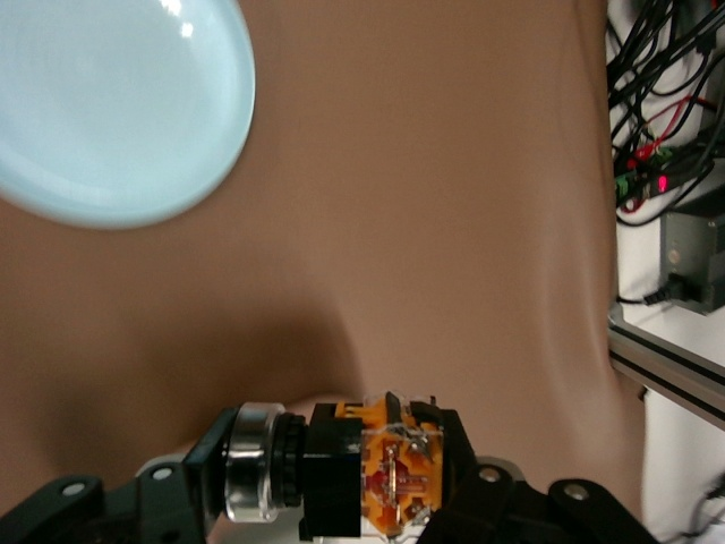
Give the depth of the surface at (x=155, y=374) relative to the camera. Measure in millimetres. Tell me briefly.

The surface at (x=155, y=374) lies at roughly 346 mm from the camera.

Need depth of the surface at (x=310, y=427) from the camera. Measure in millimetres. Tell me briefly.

In camera coordinates, the surface at (x=310, y=427) has a depth of 130 mm.

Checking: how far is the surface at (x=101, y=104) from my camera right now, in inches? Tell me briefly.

The surface at (x=101, y=104) appears at a camera distance of 10.9 in.

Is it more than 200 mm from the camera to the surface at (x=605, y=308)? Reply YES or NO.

YES

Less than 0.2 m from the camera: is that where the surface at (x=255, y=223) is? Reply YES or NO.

NO

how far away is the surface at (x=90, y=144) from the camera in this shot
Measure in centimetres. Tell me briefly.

Looking through the camera, the surface at (x=90, y=144) is about 28.1 cm away.

